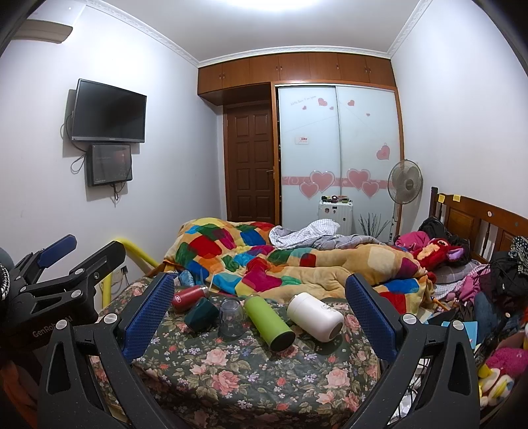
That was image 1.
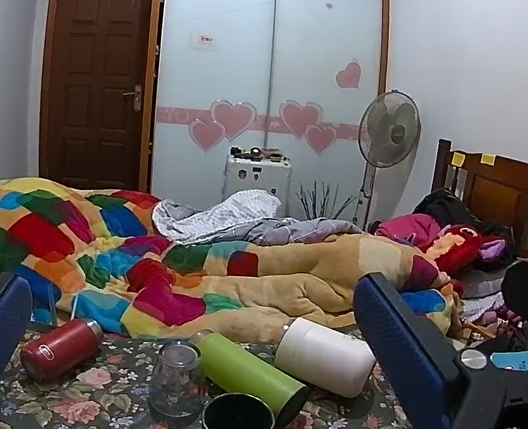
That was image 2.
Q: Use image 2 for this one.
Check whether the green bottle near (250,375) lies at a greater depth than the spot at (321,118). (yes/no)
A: No.
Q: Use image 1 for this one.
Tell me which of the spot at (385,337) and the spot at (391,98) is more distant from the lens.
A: The farther one is the spot at (391,98).
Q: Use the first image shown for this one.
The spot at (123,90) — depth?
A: Depth: 1.11 m.
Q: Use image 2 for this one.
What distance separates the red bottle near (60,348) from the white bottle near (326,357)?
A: I'd say 0.36 m.
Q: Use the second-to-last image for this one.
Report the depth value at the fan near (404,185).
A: I'd say 1.52 m.
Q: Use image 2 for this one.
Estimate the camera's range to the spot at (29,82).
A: Close to 2.50 m.
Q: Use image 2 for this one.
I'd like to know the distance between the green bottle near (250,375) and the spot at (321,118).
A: Estimated: 2.19 m.
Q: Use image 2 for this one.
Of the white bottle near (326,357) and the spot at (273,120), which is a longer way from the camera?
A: That's the spot at (273,120).
